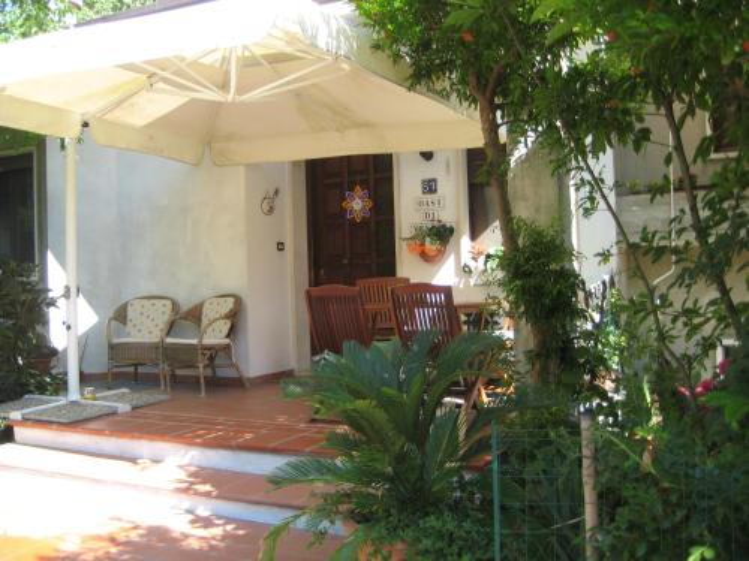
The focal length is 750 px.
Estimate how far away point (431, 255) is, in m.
7.285
